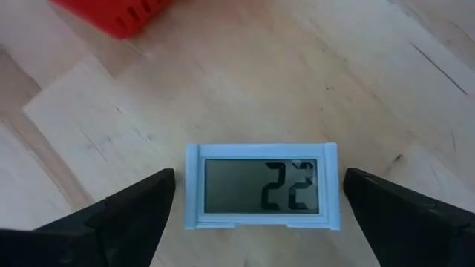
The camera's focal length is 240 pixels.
Suppose another picture is butted against this photo's left edge. Is the red tray seen at (119, 17) nearer that shared border than the opposite edge?
yes

Is the red tray seen at (119, 17) more or less of a hazard to an arm working on the right side of the view than to one on the left?
less

